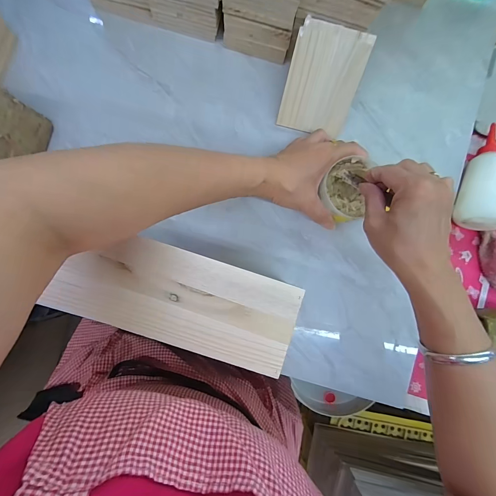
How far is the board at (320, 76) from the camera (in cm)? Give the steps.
Edge pixels: (340, 25), (308, 132)
Actual size: about 14.5 cm
Size in pixels = sqrt((340 - 308)^2 + (132 - 25)^2) = 112 px
Focal length: about 280 px
Distance from the camera = focal length * actual size / size in pixels = 280 * 14.5 / 112 = 36.2 cm
